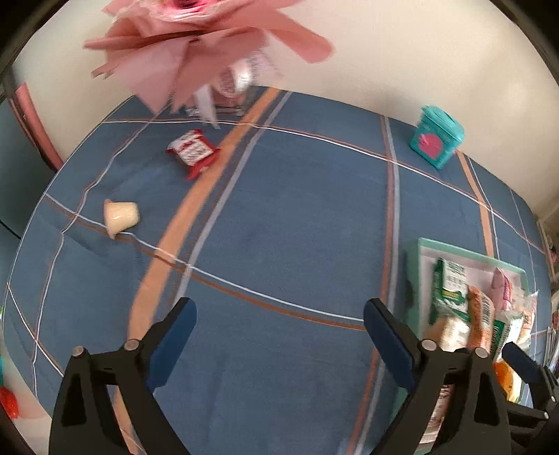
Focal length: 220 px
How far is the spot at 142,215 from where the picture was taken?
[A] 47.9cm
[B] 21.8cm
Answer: [B] 21.8cm
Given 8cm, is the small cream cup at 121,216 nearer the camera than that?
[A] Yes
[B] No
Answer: [B] No
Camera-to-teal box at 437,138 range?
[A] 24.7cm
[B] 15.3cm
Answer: [A] 24.7cm
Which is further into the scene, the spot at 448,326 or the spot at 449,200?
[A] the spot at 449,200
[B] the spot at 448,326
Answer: [A] the spot at 449,200
